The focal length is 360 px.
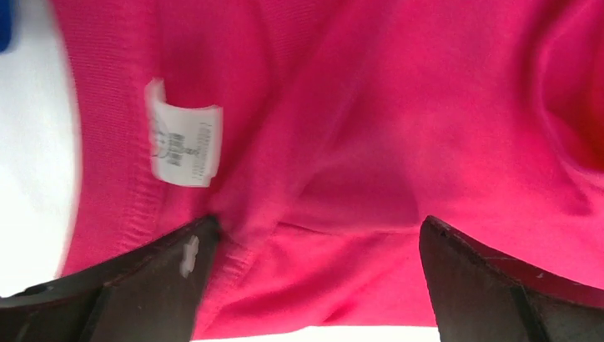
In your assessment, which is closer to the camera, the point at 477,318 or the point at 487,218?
the point at 477,318

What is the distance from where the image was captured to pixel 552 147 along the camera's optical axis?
0.144m

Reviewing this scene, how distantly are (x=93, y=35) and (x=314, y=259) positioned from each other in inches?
4.71

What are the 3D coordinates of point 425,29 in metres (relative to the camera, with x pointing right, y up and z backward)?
(0.043, 0.049, -0.124)

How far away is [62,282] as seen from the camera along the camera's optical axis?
82 millimetres

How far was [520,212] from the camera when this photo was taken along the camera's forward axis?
0.158 m

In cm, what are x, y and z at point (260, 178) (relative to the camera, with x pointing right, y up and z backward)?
(-1.6, -0.3, -13.7)

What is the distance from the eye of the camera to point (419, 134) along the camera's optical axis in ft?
0.466

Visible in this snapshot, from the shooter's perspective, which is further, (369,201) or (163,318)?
(369,201)

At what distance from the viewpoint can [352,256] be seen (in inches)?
6.49

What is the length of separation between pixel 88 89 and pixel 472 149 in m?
0.144

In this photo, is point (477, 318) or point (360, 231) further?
point (360, 231)

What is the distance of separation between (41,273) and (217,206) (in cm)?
8.4

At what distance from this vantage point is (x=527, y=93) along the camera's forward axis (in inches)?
5.45

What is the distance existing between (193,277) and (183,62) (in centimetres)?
7.5

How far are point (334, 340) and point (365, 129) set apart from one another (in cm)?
12.8

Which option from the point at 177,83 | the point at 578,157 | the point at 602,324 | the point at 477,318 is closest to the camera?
the point at 602,324

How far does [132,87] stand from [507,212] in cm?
16.0

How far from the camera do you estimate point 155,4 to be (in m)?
0.112

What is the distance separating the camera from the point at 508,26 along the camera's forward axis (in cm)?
12.7

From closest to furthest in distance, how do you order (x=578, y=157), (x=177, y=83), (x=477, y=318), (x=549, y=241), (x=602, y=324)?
(x=602, y=324) < (x=477, y=318) < (x=177, y=83) < (x=578, y=157) < (x=549, y=241)

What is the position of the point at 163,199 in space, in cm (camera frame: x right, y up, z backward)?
(-5.2, -1.1, -13.7)

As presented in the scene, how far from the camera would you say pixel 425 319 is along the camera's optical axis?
0.195 m
